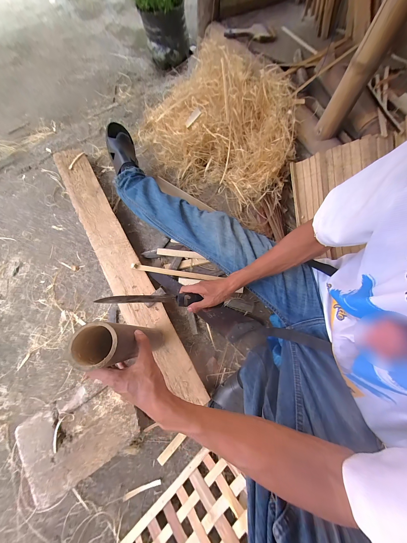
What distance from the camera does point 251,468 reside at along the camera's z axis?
24.0 cm

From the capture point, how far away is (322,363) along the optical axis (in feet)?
1.20

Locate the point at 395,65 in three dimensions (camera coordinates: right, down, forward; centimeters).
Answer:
(73.1, -78.5, 73.2)

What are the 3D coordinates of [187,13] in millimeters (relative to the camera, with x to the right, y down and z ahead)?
(-88, -1431, 1067)

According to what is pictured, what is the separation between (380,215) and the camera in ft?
0.85

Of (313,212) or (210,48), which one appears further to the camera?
(210,48)

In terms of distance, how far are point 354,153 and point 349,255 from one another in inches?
12.53

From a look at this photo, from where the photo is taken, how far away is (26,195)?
80.8cm

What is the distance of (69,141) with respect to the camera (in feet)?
2.90

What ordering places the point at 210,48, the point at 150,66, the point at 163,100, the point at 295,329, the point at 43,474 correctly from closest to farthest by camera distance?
the point at 295,329
the point at 43,474
the point at 210,48
the point at 163,100
the point at 150,66

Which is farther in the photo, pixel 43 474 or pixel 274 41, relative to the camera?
pixel 274 41

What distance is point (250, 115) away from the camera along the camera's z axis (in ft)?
2.27

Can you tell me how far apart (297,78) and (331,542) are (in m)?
1.21

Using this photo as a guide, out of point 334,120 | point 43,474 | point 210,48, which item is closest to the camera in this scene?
point 43,474

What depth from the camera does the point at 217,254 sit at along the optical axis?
56.4 centimetres

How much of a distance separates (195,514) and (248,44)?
1.56 metres

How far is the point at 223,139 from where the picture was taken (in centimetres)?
70.3

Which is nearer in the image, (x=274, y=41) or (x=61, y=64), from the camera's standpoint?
(x=274, y=41)

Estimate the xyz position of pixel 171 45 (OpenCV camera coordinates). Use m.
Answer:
(-0.159, -1.116, 0.951)

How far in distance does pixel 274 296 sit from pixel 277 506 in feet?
1.11

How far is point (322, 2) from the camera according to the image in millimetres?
798

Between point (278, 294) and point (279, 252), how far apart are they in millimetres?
108

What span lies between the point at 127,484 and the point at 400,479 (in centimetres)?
67.4
